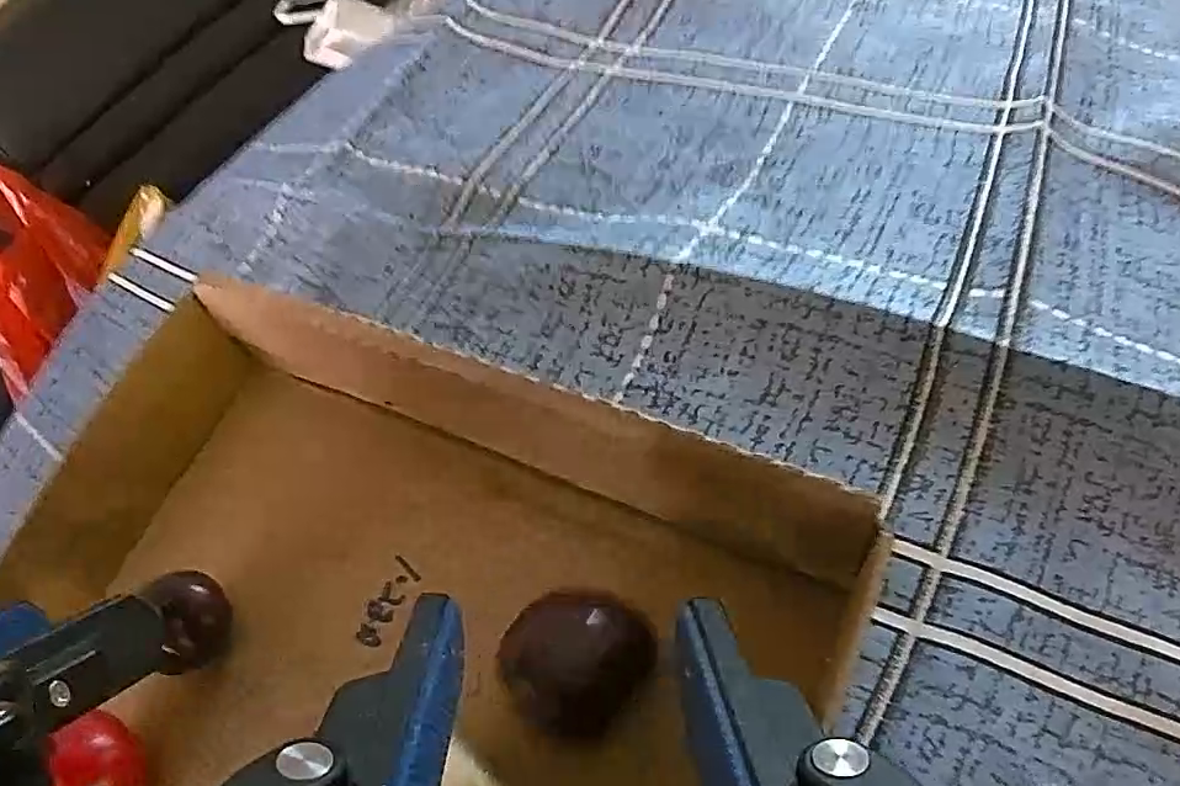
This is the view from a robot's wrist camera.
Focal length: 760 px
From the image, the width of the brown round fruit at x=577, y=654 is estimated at 26mm.
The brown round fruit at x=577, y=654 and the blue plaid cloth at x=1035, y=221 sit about 157mm from each other.
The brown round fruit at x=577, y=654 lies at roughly 133mm from the camera.
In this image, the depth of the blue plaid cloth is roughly 165mm.
